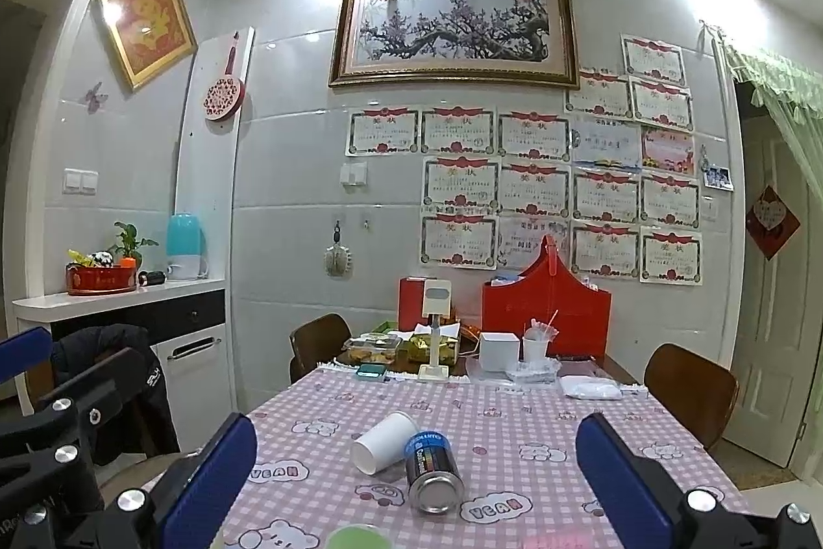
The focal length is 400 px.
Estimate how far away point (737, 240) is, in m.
1.190
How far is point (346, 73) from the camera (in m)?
1.389
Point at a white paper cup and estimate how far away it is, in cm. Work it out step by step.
Pixel: (381, 447)
Edge pixels: (372, 427), (397, 461)
Span in pixels = sqrt((397 - 372)^2 + (461 - 427)^2) = 42 px
True span ≈ 5.8 cm
Distance = focal length * true span / span in pixels = 400 * 5.8 / 42 = 55.2 cm
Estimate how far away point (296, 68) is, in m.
1.438
